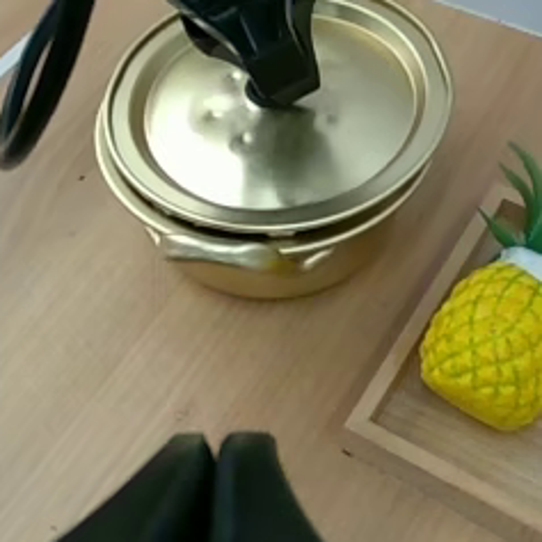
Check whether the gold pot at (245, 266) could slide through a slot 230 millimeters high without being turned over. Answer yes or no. yes
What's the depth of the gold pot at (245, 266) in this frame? about 359 millimeters
